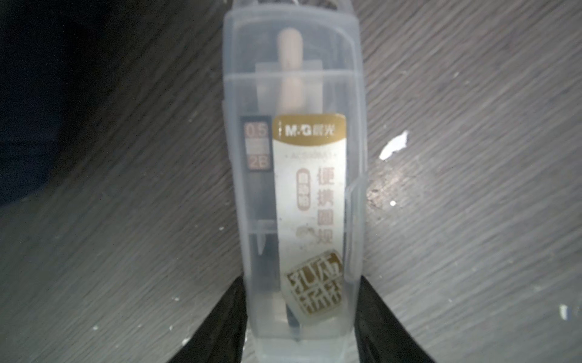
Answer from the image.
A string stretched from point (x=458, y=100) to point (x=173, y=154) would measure 10.6 cm.
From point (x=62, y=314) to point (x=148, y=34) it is 12.9 cm.
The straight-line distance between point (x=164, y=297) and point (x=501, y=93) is 15.9 cm.
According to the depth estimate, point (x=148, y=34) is 6.8 cm from the camera.
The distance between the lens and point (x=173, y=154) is 7.8 cm.
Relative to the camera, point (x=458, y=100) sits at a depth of 7.2 cm.
